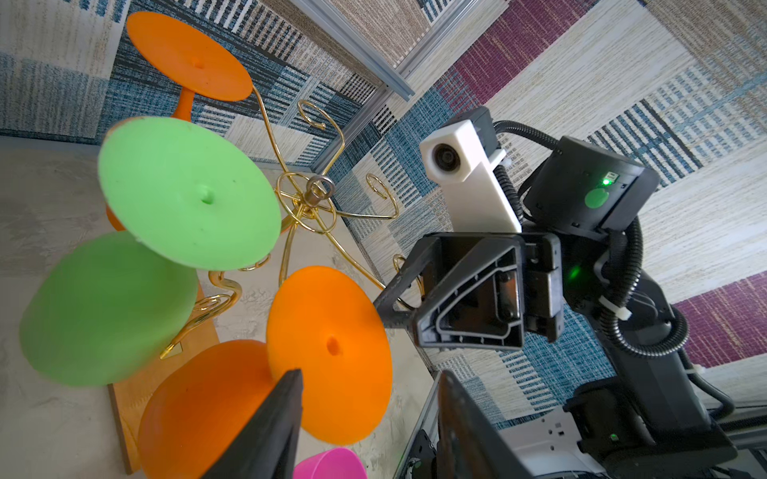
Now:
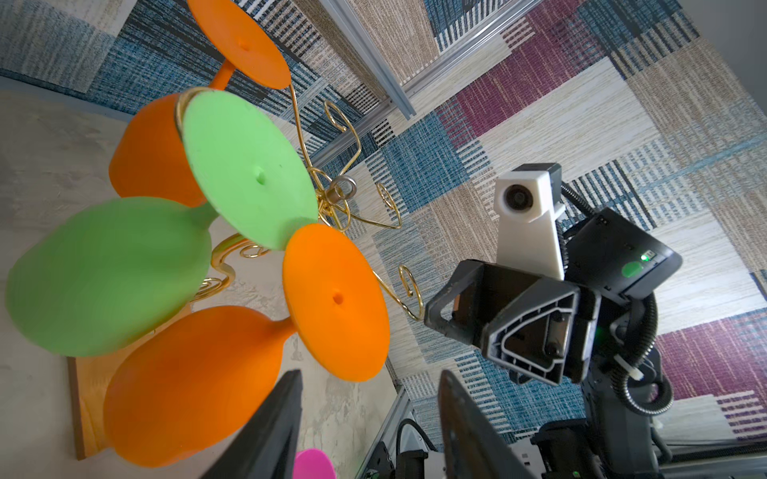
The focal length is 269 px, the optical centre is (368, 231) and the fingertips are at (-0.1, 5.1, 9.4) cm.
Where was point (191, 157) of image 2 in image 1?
[107, 190]
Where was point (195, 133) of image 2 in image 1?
[114, 165]
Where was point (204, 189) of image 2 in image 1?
[124, 221]
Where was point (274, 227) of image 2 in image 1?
[222, 248]
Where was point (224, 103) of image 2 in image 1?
[157, 128]
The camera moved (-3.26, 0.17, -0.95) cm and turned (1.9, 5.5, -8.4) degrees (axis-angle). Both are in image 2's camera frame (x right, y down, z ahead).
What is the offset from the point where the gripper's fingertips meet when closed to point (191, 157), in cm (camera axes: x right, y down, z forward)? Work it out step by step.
In image 1: (107, 190)
Lens distortion: small
Without the rotation = (107, 190) rotated by (-1.9, -5.5, 8.4) degrees = (63, 152)
Shift in x = 63 − 191 = -128 px
Pixels from centre = 63 − 368 = -305 px
Depth = (focal length × move right − pixels from centre × move ahead) ÷ shift = (269 × (-3.26) − (-305) × (-0.95)) ÷ (-128) = (-876.94 − 289.75) ÷ (-128) = -1166.69 ÷ (-128) = 9.1 cm
Right of the camera = (x − centre x) × depth ÷ focal length = (191 − 368) × 9.1 ÷ 269 = -6.0 cm
Down from the camera = (y − centre y) × depth ÷ focal length = (157 − 231) × 9.1 ÷ 269 = -2.5 cm
Offset = (right, down, depth) − fingertips = (-6.0, -2.5, 9.1) − (-0.1, 5.1, 9.4) = (-5.9, -7.6, -0.3) cm
Would closing now pinch that exact spot? no
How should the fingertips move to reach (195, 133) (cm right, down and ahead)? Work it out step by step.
In image 1: (114, 165)
Lens distortion: small
Without the rotation = (114, 165) rotated by (-1.9, -5.5, 8.4) degrees = (77, 127)
Shift in x = 77 − 195 = -118 px
Pixels from centre = 77 − 368 = -291 px
Depth = (focal length × move right − pixels from centre × move ahead) ÷ shift = (269 × (-3.26) − (-291) × (-0.95)) ÷ (-118) = (-876.94 − 276.45) ÷ (-118) = -1153.39 ÷ (-118) = 9.8 cm
Right of the camera ≈ -6.3 cm
Down from the camera ≈ -3.3 cm
Offset = (right, down, depth) − fingertips = (-6.3, -3.3, 9.8) − (-0.1, 5.1, 9.4) = (-6.2, -8.4, 0.4) cm
Would closing now pinch that exact spot? no
